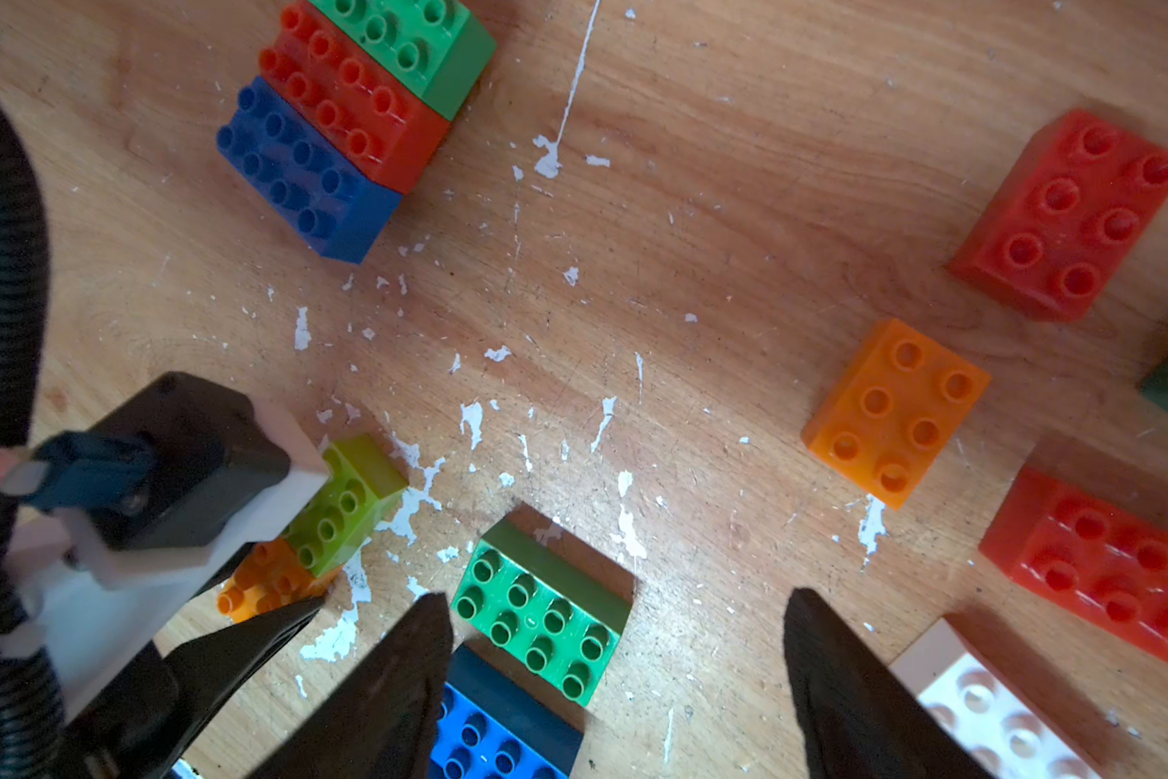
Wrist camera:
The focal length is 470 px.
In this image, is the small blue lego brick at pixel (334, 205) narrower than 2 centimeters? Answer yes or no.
no
